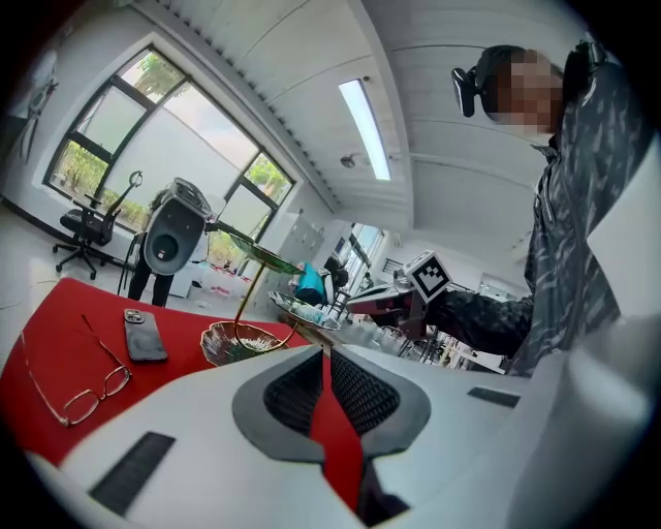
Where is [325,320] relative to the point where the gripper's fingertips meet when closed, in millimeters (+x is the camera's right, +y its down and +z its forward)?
(-17, 81, 265)

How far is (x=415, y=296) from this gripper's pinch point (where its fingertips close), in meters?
0.19

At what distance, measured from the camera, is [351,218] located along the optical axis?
3.52 metres

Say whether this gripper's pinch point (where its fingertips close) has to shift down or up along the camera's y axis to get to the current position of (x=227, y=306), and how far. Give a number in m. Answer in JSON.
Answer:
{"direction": "down", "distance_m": 0.580}

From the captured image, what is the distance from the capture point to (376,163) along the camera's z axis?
1660mm

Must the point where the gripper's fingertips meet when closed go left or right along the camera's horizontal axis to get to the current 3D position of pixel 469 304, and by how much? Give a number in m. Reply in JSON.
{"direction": "right", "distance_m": 0.247}

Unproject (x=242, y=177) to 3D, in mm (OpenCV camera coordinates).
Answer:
(-1456, -1497, 2218)

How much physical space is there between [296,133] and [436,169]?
216.7 cm

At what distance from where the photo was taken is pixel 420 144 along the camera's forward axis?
139.0 centimetres

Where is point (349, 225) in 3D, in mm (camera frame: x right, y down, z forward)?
(573, -1159, 4345)

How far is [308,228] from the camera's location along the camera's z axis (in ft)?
9.30

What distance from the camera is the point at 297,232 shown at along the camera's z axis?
8.762 ft

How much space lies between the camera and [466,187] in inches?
61.10

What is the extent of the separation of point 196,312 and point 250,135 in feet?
9.23

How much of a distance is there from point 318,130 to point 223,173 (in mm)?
1618

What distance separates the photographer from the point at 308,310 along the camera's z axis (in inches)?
15.20

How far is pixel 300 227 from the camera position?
8.751ft

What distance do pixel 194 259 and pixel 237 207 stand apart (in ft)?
4.11

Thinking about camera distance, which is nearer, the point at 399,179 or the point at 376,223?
the point at 399,179

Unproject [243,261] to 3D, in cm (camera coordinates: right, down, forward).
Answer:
(-159.2, -8.5, 268.9)

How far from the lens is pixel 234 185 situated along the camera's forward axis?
7.199 feet

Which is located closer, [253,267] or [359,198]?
[253,267]

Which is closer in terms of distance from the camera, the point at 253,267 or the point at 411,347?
the point at 253,267

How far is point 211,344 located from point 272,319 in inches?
106.27

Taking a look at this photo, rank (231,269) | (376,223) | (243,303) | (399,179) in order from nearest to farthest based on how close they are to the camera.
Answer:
(243,303), (399,179), (231,269), (376,223)

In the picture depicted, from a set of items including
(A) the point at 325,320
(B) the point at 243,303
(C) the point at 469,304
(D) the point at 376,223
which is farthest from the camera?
(D) the point at 376,223

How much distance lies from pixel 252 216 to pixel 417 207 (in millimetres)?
3014
